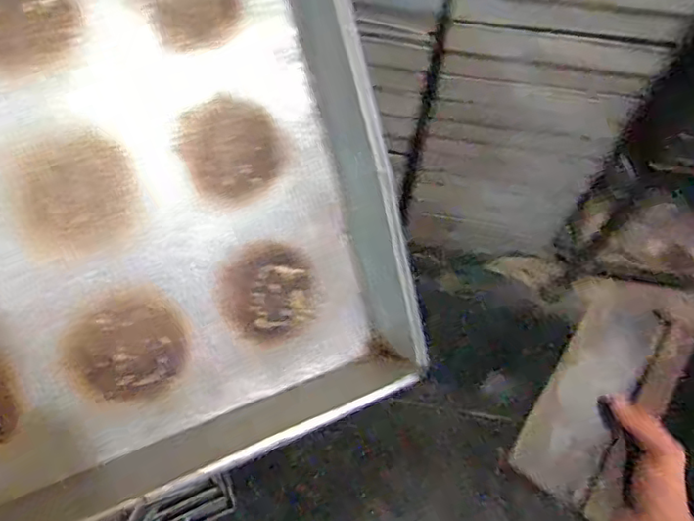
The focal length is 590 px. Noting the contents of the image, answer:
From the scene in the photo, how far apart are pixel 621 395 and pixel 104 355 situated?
44.4cm

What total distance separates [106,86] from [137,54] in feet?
0.105

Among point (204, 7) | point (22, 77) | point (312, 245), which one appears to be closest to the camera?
point (22, 77)

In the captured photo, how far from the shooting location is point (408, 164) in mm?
1497

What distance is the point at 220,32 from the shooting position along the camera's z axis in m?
0.437

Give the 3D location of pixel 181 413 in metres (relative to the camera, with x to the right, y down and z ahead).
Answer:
(-0.128, 0.118, 0.447)

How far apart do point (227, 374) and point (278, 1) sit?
0.288m

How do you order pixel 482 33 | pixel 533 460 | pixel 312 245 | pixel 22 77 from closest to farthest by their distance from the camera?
1. pixel 22 77
2. pixel 312 245
3. pixel 533 460
4. pixel 482 33

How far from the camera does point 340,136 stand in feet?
1.591

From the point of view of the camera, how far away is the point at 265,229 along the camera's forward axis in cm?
46.6

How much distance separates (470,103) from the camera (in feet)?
4.371

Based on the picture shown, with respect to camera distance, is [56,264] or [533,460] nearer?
[56,264]

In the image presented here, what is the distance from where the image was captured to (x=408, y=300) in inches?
17.93

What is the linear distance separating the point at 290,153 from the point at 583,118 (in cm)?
98.2

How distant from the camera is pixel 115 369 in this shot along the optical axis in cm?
42.7

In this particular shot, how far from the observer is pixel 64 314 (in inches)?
16.18

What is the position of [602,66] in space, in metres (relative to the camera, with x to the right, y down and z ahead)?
(0.494, -0.376, 1.194)

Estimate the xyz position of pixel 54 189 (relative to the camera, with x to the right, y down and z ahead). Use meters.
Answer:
(-0.204, -0.049, 0.402)

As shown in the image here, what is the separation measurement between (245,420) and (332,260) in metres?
0.189

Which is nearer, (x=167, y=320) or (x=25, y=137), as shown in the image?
(x=25, y=137)

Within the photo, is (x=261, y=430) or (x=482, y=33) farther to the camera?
(x=482, y=33)

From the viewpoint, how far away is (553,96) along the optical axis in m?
1.252
